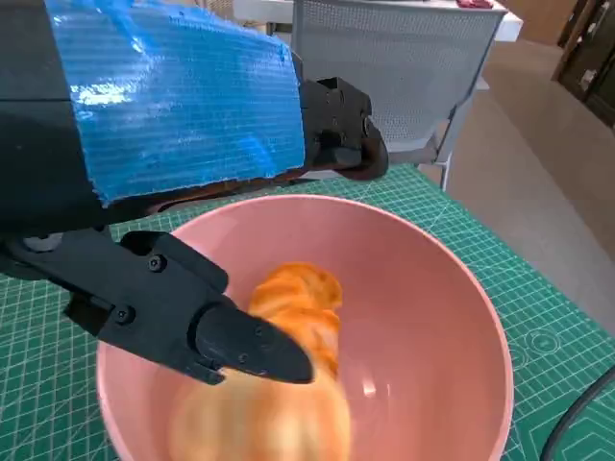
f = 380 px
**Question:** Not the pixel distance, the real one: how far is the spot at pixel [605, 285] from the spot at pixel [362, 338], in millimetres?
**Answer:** I'd say 1478 millimetres.

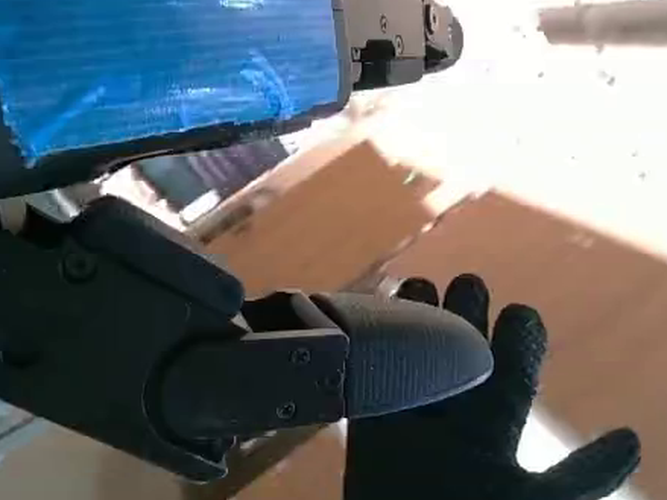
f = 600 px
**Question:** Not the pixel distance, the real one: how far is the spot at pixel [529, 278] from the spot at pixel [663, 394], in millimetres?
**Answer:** I'd say 878 millimetres.

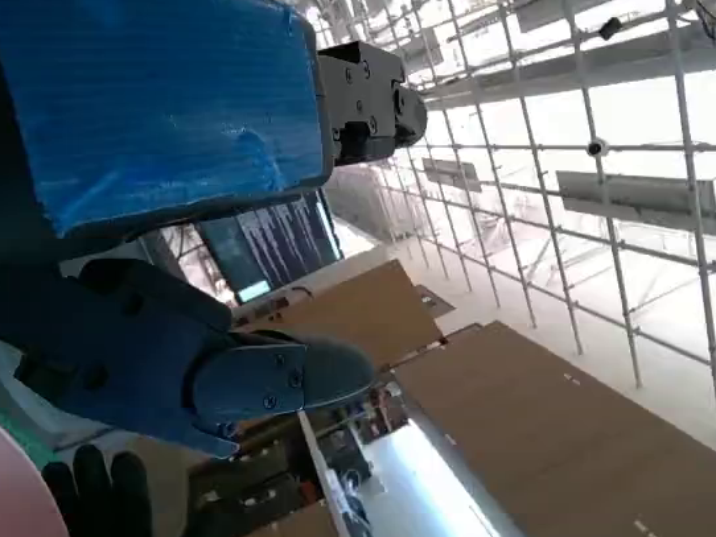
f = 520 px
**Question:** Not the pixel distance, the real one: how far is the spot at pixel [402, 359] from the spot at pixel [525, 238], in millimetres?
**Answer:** I'd say 1441 millimetres.

